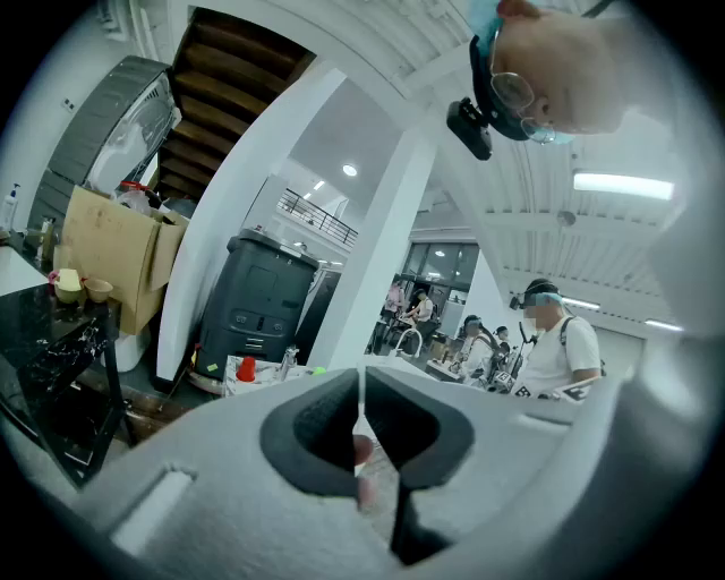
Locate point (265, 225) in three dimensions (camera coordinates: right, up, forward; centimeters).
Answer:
(-118.9, 77.5, 188.7)

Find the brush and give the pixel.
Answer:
(360, 402)

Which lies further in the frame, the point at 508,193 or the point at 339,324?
the point at 508,193

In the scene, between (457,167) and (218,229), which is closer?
(218,229)

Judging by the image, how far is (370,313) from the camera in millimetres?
971

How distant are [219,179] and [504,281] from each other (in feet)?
17.32

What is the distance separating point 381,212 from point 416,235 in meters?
5.11

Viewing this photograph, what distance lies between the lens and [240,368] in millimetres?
539

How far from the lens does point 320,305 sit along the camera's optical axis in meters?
1.41

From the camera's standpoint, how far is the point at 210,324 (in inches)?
31.68

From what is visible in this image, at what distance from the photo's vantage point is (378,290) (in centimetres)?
97.3

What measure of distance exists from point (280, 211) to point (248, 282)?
14.440ft

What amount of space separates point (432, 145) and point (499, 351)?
6.829ft

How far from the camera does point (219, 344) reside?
788mm

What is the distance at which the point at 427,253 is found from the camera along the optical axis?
5.76 metres

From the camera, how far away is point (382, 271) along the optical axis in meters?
0.96

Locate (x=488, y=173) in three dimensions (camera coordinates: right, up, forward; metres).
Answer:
(1.404, 1.273, 1.428)

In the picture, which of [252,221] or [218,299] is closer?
[218,299]
